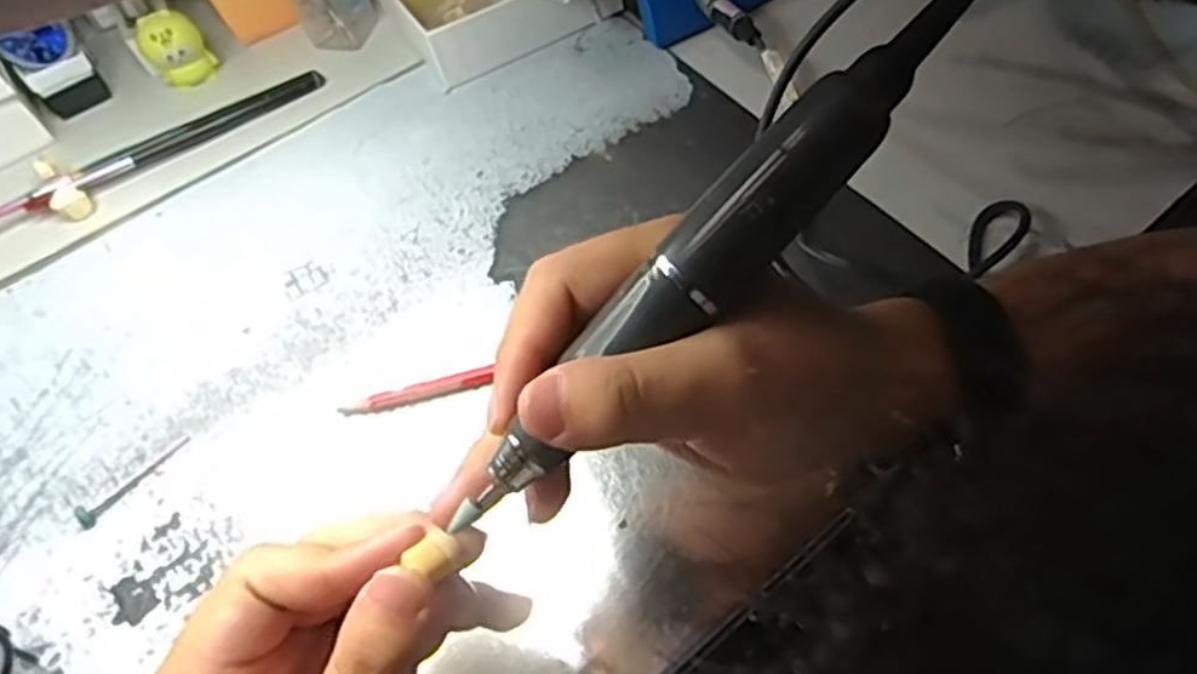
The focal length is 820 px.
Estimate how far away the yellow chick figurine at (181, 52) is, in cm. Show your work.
Opposite edges: (148, 12), (198, 85)
True span ≈ 5.4 cm
Span in pixels = sqrt((198 - 148)^2 + (85 - 12)^2) = 88 px
Distance = focal length * true span / span in pixels = 820 * 5.4 / 88 = 50.3 cm
